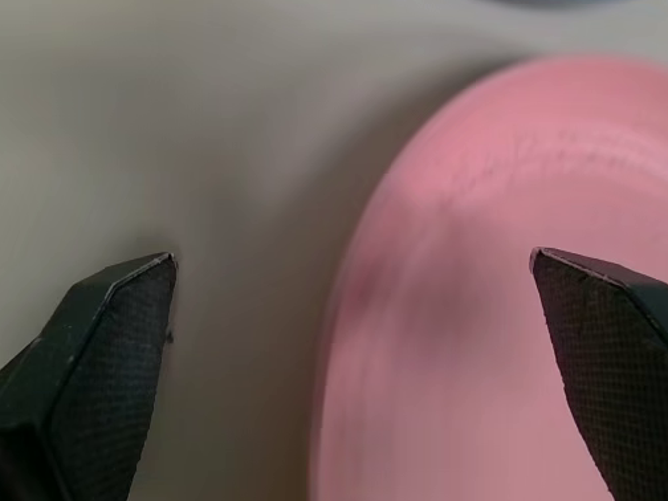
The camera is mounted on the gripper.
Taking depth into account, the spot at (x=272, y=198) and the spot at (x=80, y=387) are 63 mm apart.
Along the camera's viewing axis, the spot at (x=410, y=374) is 115 mm out.
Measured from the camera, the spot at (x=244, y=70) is 122 mm away.
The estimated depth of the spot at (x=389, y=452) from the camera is 108 mm.
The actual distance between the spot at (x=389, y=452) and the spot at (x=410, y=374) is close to 17 mm.
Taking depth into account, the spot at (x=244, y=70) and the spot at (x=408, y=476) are 97 mm apart.
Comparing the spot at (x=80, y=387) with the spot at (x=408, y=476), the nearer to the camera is the spot at (x=80, y=387).
